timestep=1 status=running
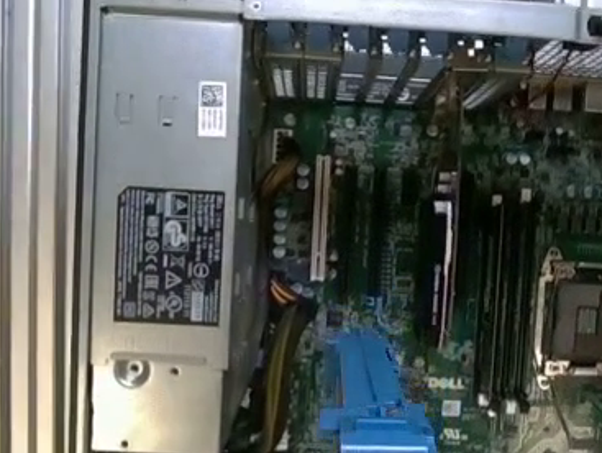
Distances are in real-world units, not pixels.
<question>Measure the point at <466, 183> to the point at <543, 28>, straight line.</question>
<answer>That's roughly 0.161 m.</answer>
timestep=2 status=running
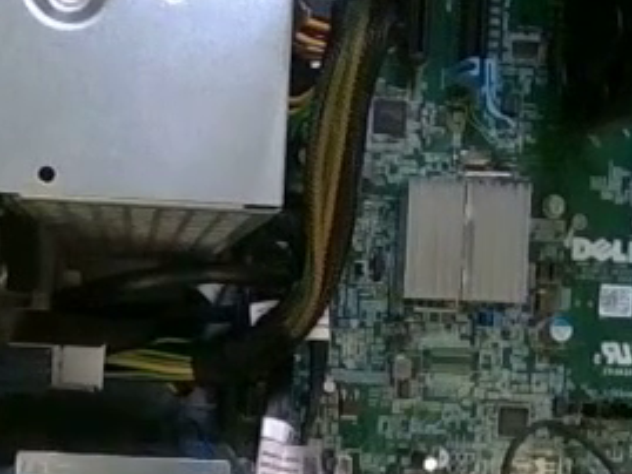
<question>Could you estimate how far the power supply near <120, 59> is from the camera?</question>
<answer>Close to 0.180 m.</answer>
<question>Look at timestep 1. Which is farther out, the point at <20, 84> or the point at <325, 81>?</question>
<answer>The point at <20, 84> sits farther back.</answer>
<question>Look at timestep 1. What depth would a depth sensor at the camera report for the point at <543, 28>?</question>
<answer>Around 0.306 m.</answer>
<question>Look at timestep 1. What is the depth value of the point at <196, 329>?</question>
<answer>Maybe 0.310 m.</answer>
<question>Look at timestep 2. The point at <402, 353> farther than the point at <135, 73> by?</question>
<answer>Just about 0.158 m.</answer>
